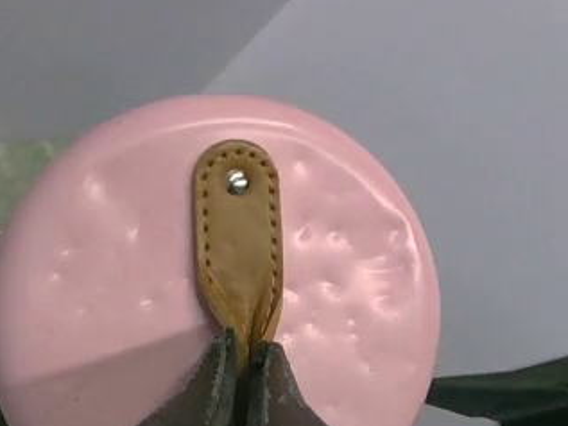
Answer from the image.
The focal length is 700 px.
Pick the nearer of the spot at pixel x=411, y=49 and the spot at pixel x=165, y=108.
Answer: the spot at pixel x=165, y=108
Can you tell how far the spot at pixel x=359, y=195 is from the camera? (Unit: centimetres)
Answer: 16.0 centimetres
The spot at pixel x=463, y=33 and the spot at pixel x=52, y=299: which one is nearer to the camera?
Answer: the spot at pixel x=52, y=299
Give the depth of the spot at pixel x=536, y=151 relative to the camera. (Unit: centimetres)
Answer: 77.3 centimetres
What's the range from the camera to the spot at pixel x=13, y=233? (Unit: centimetres)
Answer: 15.0 centimetres
